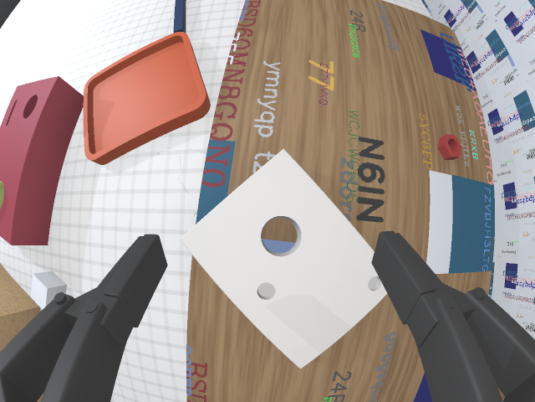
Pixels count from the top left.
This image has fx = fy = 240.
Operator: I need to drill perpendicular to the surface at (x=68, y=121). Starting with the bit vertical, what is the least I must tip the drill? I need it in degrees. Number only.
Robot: 90
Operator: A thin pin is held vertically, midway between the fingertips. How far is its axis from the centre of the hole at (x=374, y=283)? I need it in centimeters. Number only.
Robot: 6.7
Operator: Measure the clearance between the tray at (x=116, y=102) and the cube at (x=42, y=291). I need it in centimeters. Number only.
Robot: 11.2
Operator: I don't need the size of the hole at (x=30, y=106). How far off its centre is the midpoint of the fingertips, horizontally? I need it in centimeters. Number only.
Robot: 24.1
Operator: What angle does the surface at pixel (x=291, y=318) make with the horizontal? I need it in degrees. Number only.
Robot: 0
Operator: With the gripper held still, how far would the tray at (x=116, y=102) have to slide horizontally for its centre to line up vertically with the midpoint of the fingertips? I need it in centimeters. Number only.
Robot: 16.0
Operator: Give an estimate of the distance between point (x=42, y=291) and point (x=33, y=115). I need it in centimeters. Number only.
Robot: 14.8
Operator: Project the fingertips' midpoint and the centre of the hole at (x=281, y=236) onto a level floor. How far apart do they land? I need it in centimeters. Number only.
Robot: 0.9
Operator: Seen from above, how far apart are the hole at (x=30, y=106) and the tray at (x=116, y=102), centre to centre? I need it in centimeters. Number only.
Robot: 10.6
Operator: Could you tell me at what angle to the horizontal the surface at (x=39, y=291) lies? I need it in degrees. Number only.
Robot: 0
